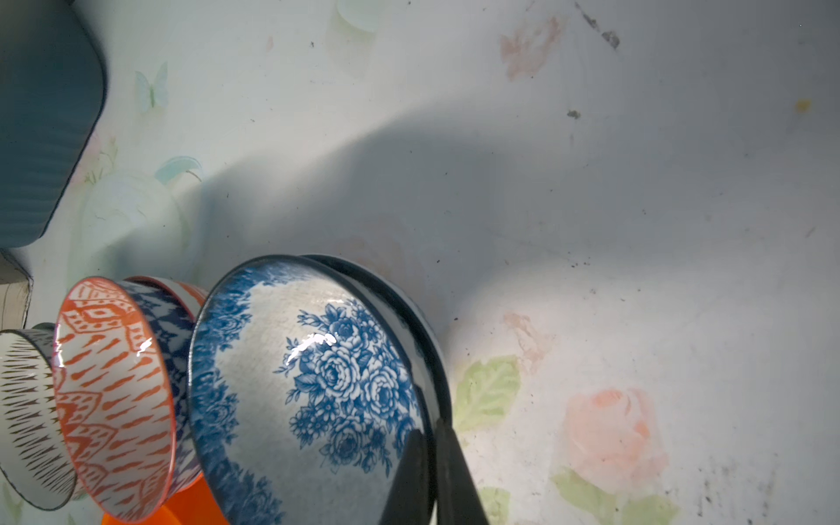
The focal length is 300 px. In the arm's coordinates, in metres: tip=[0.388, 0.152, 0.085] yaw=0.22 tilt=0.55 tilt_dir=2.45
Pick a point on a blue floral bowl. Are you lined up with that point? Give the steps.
Blue floral bowl: at (327, 363)
Spot straight below the gripper: (473, 364)
Gap right in the picture ≈ -0.069 m
Gap up in the picture ≈ 0.003 m
Picture right, in the arm's axes = (cos(yaw), sin(yaw)) = (cos(0.22), sin(0.22)) = (0.976, 0.218)
Picture up, in the arm's axes = (-sin(yaw), cos(yaw)) = (-0.218, 0.976)
Move = gap right × picture right + gap up × picture up = -0.069 × (0.976, 0.218) + 0.003 × (-0.218, 0.976) = (-0.068, -0.012) m
Target = tip + move = (0.388, 0.152) + (-0.068, -0.012) = (0.320, 0.140) m
Length of the move = √((-0.068)² + (-0.012)²) = 0.069 m
Lined up (within 0.02 m)? 0.069 ≥ 0.02, so no
